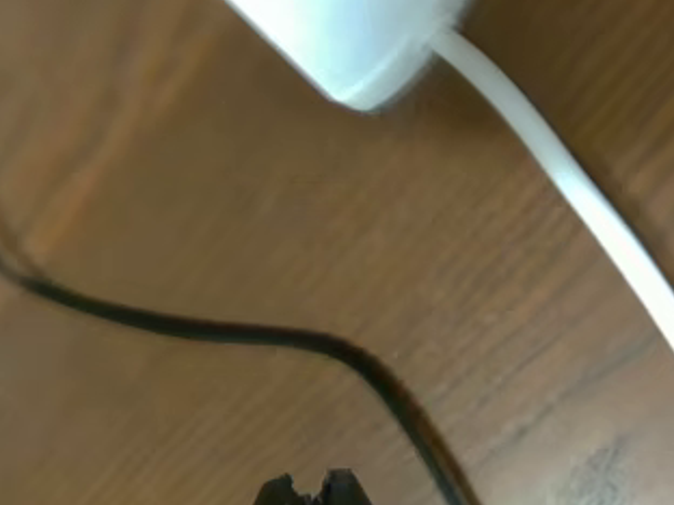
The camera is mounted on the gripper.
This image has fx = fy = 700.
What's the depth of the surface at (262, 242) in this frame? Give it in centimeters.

It's about 23.7 cm away.

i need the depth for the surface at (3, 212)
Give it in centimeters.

Estimated at 28.4 cm.

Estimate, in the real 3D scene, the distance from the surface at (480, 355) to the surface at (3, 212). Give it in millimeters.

Just about 202 mm.

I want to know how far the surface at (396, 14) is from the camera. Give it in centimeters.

It's 19.3 cm away.

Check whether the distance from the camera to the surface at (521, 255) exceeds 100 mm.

yep

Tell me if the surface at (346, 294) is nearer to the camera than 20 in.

yep

